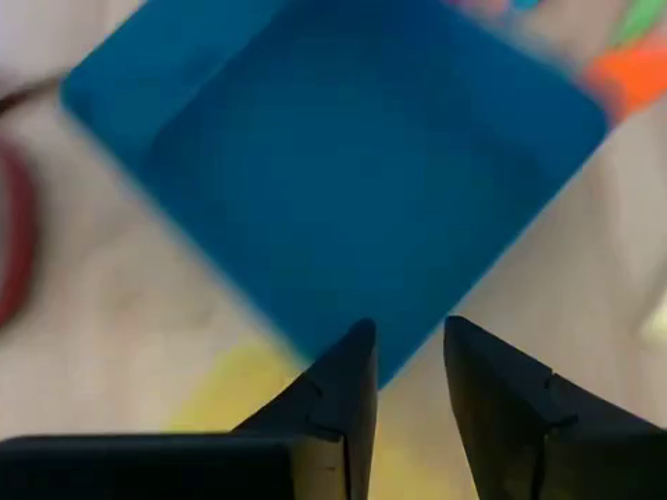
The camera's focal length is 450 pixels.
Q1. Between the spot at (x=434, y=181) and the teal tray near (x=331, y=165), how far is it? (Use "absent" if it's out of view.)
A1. 6.6 centimetres

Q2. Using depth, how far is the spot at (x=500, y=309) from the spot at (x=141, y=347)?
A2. 21.7 centimetres

